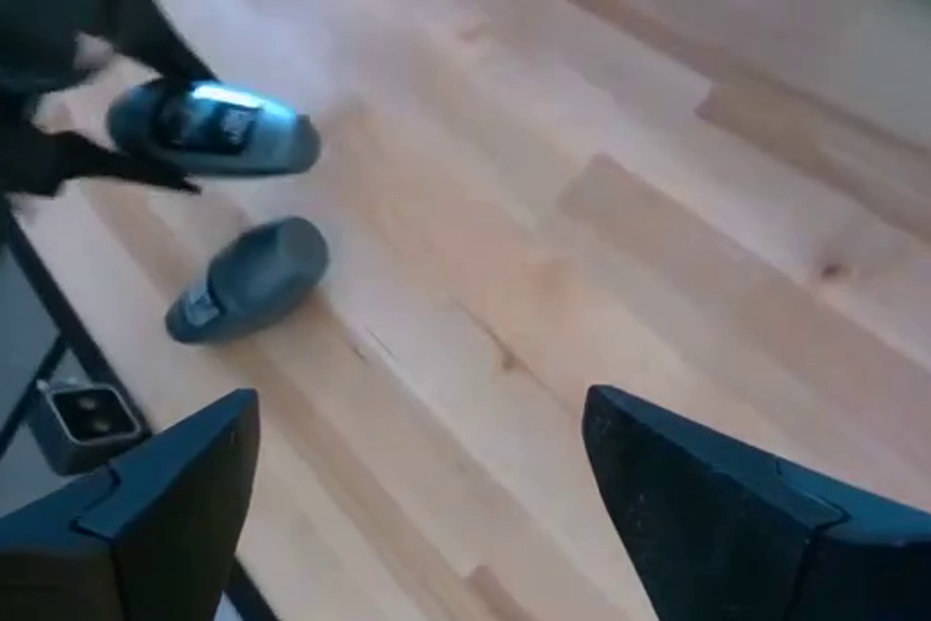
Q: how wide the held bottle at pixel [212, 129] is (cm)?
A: roughly 4.3 centimetres
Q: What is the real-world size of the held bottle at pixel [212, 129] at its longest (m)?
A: I'd put the held bottle at pixel [212, 129] at 0.095 metres.
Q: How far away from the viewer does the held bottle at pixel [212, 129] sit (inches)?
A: 9.9 inches from the camera.
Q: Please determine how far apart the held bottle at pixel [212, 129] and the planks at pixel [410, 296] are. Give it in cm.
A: Approximately 11.6 centimetres.
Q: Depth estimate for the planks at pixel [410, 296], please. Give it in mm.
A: I'd estimate 283 millimetres.
